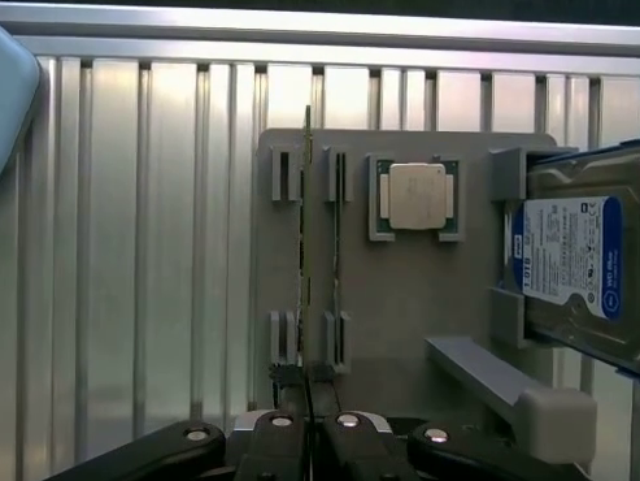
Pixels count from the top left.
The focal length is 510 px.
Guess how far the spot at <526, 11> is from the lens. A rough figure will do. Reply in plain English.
The image puts the spot at <526, 11> at a depth of 1.26 m.

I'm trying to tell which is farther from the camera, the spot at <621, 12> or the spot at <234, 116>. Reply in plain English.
In terms of distance to the camera, between the spot at <621, 12> and the spot at <234, 116> the larger belongs to the spot at <621, 12>.

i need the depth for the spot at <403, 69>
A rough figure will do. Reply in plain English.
The camera is separated from the spot at <403, 69> by 0.36 m.

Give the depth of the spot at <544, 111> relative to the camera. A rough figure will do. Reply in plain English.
The distance from the camera to the spot at <544, 111> is 0.38 m.

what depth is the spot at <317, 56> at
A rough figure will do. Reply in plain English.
The spot at <317, 56> appears at a camera distance of 0.35 m.

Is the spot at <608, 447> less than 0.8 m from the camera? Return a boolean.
True

